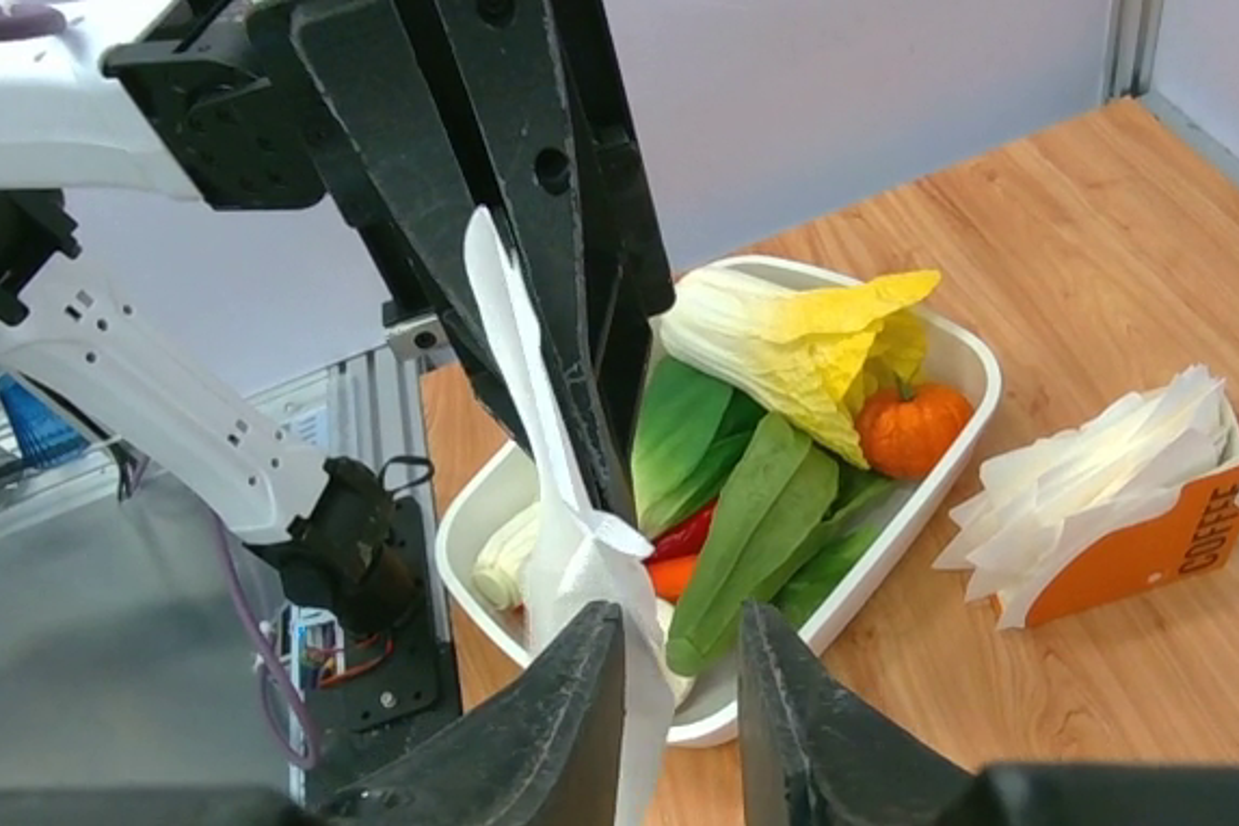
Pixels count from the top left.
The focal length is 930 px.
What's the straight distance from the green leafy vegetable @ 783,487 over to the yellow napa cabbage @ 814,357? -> As the crow flies, the green leafy vegetable @ 783,487 to the yellow napa cabbage @ 814,357 is 89 millimeters.
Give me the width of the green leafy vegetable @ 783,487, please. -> A gripper closing on the green leafy vegetable @ 783,487 needs an opening of about 55 millimeters.
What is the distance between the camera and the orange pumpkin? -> The orange pumpkin is at a depth of 607 millimeters.
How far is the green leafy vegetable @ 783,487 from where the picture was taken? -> The green leafy vegetable @ 783,487 sits 595 millimeters from the camera.
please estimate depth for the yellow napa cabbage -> Looking through the camera, the yellow napa cabbage is about 608 millimeters away.
